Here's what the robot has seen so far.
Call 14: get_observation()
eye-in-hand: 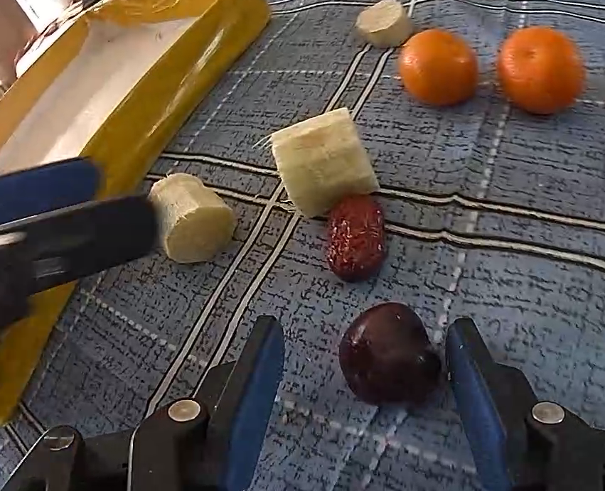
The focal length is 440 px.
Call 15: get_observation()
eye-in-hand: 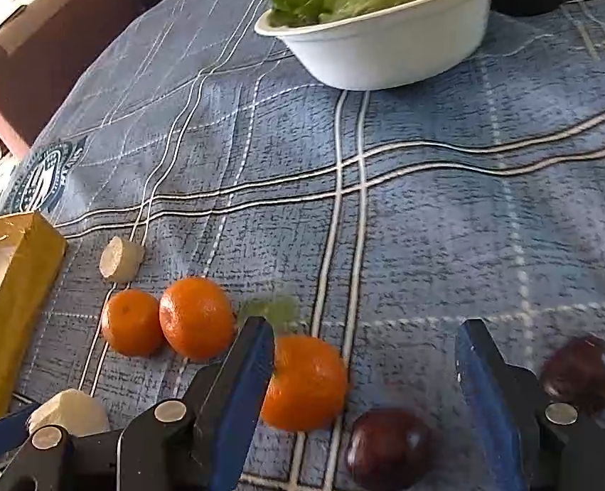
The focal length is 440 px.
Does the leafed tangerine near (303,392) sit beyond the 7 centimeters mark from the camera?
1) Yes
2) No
1)
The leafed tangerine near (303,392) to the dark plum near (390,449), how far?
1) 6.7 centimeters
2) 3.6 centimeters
2)
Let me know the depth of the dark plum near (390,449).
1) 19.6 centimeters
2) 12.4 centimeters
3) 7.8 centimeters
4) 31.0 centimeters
2)
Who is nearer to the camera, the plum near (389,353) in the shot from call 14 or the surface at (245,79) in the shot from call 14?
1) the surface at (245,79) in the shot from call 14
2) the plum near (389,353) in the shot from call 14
2)
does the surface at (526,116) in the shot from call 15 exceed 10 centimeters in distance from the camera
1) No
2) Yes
2)
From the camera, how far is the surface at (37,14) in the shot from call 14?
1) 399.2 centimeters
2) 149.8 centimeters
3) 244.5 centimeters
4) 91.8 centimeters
3)
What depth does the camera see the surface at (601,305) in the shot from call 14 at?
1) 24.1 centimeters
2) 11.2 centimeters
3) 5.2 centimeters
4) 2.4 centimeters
2)
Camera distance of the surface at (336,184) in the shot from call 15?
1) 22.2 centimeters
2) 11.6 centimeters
1)
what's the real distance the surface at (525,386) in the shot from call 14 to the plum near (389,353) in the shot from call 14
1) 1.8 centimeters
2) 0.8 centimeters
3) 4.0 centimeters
3)
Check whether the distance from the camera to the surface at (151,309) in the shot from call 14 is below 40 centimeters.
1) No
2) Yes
2)
